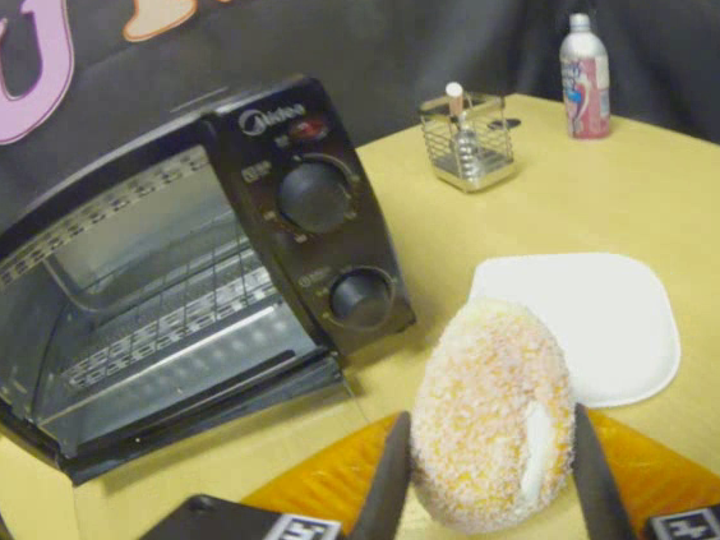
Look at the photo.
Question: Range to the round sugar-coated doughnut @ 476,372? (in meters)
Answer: 0.121 meters

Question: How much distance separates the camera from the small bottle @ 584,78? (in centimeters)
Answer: 41.2 centimeters

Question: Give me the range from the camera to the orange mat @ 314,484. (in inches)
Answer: 3.8 inches

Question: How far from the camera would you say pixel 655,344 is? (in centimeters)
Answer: 20.1 centimeters

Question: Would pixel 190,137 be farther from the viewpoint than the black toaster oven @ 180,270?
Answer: no

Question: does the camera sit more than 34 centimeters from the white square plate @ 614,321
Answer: no

